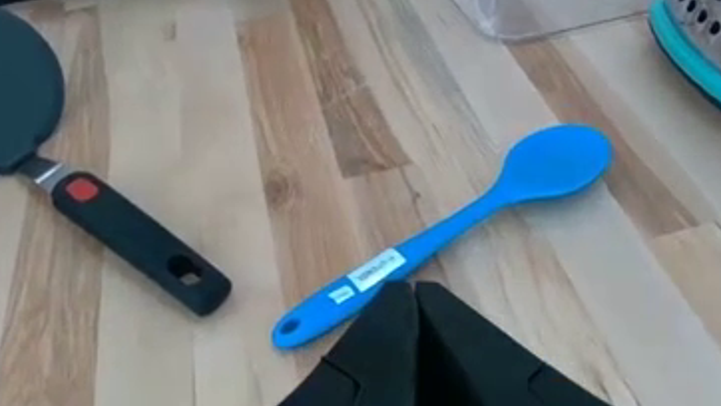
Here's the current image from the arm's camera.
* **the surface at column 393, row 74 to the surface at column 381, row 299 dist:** 343 mm
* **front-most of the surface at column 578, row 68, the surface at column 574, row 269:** the surface at column 574, row 269
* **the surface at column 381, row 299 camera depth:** 95 mm
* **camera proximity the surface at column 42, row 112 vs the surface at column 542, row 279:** the surface at column 542, row 279
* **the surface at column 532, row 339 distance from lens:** 281 mm
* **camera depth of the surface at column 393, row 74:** 423 mm
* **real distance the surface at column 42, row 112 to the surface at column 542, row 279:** 309 mm
